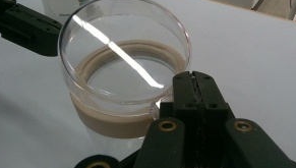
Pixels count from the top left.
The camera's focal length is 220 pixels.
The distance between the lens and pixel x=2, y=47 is 35.7cm.
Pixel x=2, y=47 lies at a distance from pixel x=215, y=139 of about 37.8cm.
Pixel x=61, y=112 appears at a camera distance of 25.7cm.
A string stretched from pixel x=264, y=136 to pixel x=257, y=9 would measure 198.2cm.
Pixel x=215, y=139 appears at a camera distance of 7.8cm.
